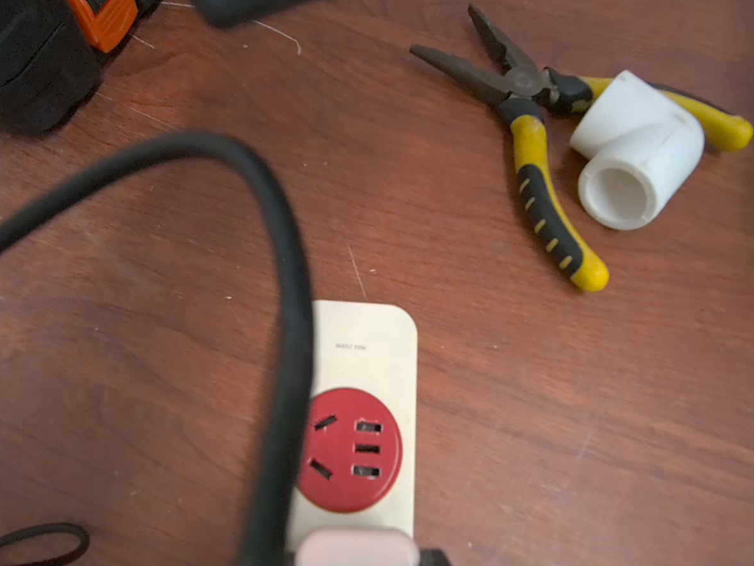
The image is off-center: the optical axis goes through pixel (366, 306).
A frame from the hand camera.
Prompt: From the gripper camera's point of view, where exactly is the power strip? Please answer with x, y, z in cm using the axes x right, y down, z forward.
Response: (0.2, 0.9, 15.6)

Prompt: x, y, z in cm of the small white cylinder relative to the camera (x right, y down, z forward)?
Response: (10.3, -6.4, 15.9)

